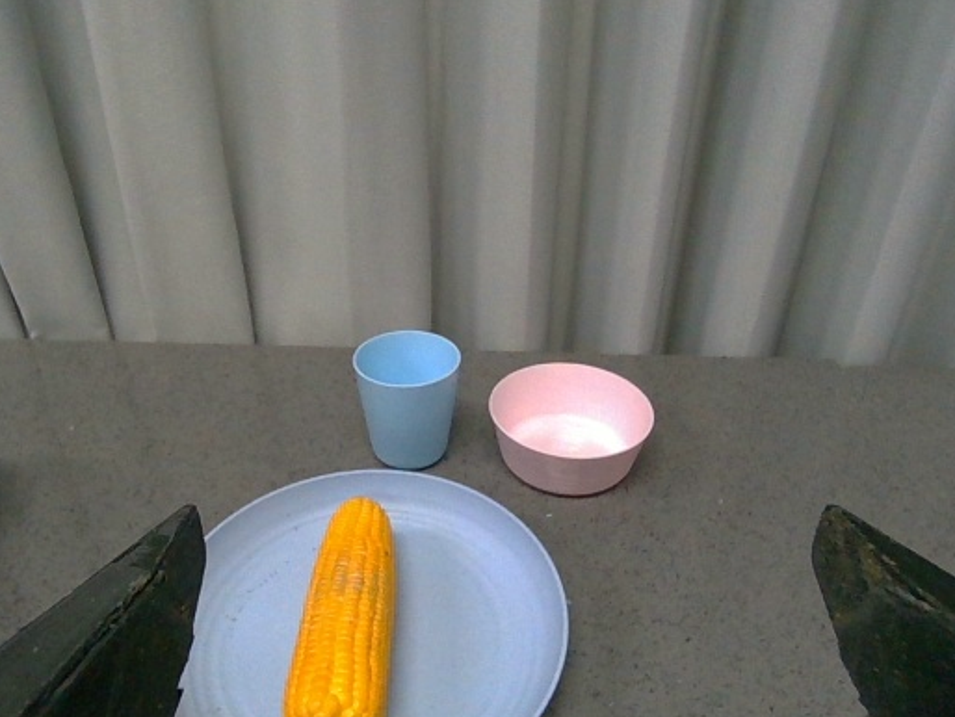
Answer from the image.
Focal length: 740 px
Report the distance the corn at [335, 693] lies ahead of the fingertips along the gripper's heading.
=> About 0.139 m
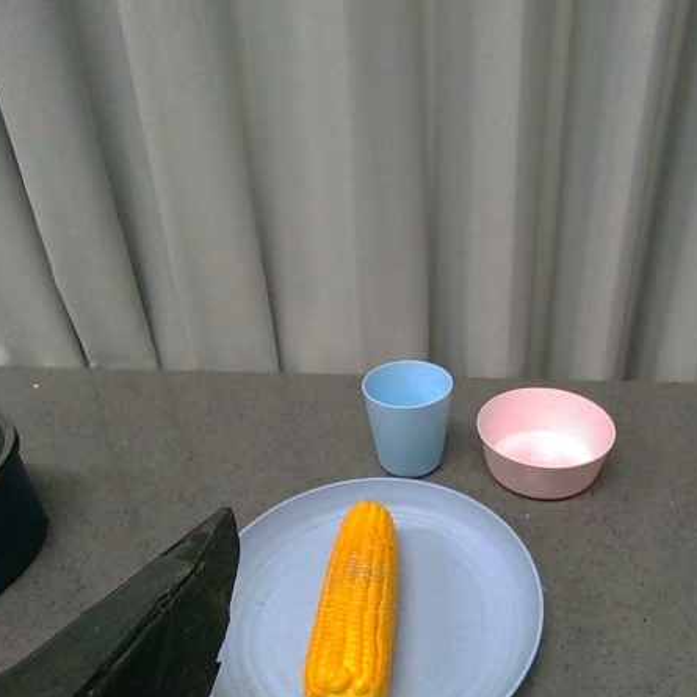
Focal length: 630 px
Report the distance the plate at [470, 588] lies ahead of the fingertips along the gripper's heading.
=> About 0.233 m
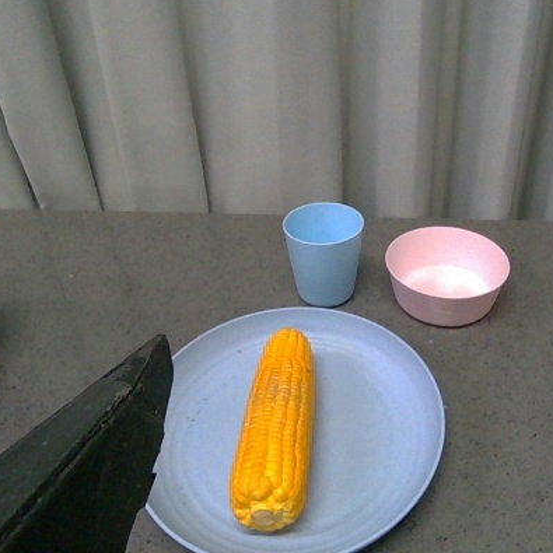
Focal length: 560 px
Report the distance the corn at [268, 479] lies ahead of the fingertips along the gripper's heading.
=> About 0.138 m
